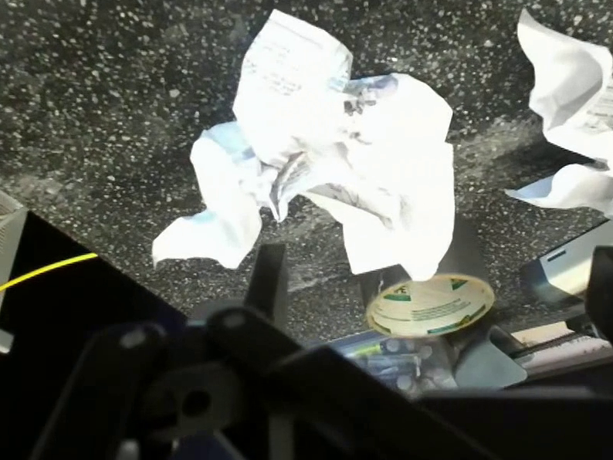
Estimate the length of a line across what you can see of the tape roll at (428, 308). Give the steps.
True size ~ 8.4 cm
Opposite edges: (371, 326), (482, 259)
Apparent size = sqrt((482 - 371)**2 + (326 - 259)**2) = 130 px
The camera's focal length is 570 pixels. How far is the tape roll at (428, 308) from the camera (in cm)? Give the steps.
Depth = focal length * true size / apparent size = 570 * 8.4 / 130 = 36.8 cm
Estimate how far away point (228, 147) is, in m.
0.251
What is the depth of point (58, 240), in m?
0.778
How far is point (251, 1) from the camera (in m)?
0.231
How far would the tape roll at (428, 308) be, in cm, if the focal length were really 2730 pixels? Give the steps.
Depth = focal length * true size / apparent size = 2730 * 8.4 / 130 = 176.4 cm
